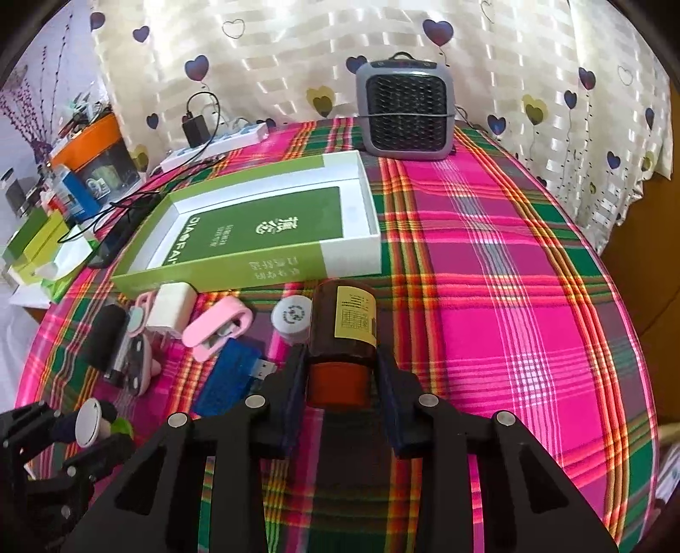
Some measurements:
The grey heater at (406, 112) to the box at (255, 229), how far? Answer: About 21.5 cm, straight-line.
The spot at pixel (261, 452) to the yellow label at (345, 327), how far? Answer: About 5.9 cm, straight-line.
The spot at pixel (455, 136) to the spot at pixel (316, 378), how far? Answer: About 44.7 cm, straight-line.
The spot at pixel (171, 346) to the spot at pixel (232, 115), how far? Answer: About 54.9 cm, straight-line.
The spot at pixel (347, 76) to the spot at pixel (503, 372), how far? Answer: About 55.6 cm, straight-line.
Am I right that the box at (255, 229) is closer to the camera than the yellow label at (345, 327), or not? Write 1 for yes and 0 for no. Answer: 0
